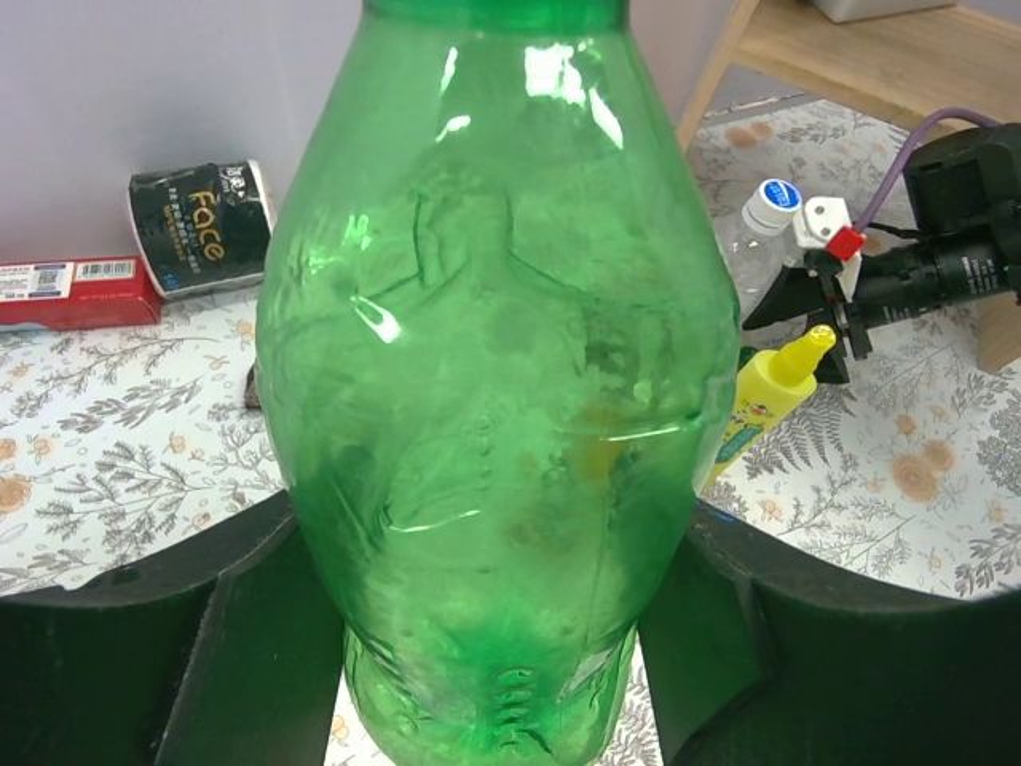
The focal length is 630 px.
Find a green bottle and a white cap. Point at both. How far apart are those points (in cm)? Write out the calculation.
Green bottle: at (498, 304), depth ≈ 6.0 cm
White cap: at (774, 203), depth ≈ 42.0 cm
Gap across the image ≈ 22.0 cm
Depth gap = 42.0 - 6.0 = 36.0 cm
Distance = sqrt(gap across the image^2 + depth gap^2) = sqrt(22.0^2 + 36.0^2) = 42.2 cm
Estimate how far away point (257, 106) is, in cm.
52.8
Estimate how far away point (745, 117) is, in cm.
79.8
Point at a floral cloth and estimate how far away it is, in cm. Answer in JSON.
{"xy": [133, 446], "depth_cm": 48.9}
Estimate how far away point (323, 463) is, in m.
0.069
